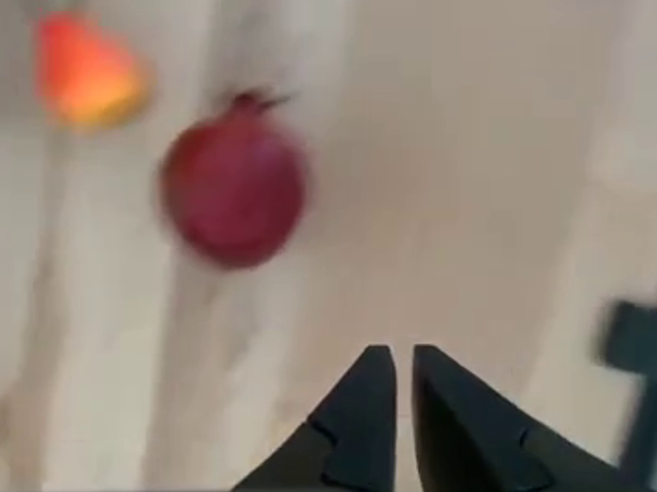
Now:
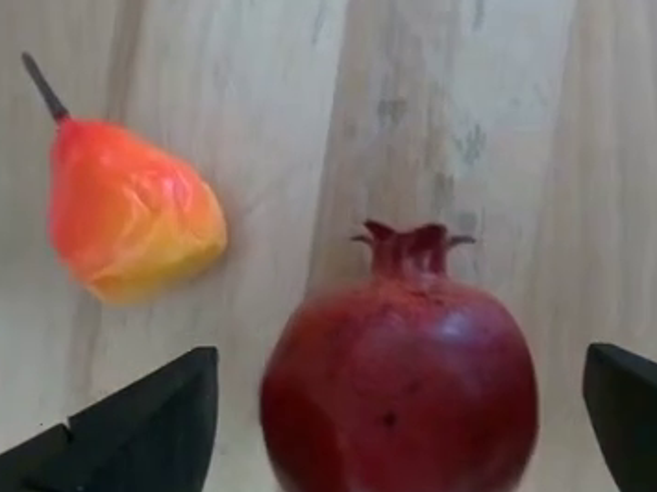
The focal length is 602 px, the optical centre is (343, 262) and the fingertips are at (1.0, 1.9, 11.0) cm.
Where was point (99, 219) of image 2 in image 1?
[67, 75]
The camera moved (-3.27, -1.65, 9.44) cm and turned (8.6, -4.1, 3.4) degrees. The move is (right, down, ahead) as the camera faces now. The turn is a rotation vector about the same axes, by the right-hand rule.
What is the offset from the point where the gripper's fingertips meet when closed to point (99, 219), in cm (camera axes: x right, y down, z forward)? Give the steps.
In image 1: (67, 75)
Lens distortion: small
Corrected for the turn = (67, 75) rotated by (-8.6, 4.1, -3.4) degrees = (118, 189)
Parallax in y = 189 - 219 = -30 px
Pixels from centre = 189 - 262 = -73 px
Depth = (focal length * move down - pixels from centre * move ahead) / parallax = (602 * (-1.65) - (-73) * 9.44) / (-30) = (-993.3 - (-689.12)) / (-30) = -304.18 / (-30) = 10.1 cm
Right of the camera = (x - centre x) * depth / focal length = (99 - 343) * 10.1 / 602 = -4.1 cm
Down from the camera = (y - centre y) * depth / focal length = (219 - 262) * 10.1 / 602 = -0.7 cm
Offset = (right, down, depth) - fingertips = (-4.1, -0.7, 10.1) - (1.0, 1.9, 11.0) = (-5.1, -2.6, -0.9) cm
Between the fingers? no
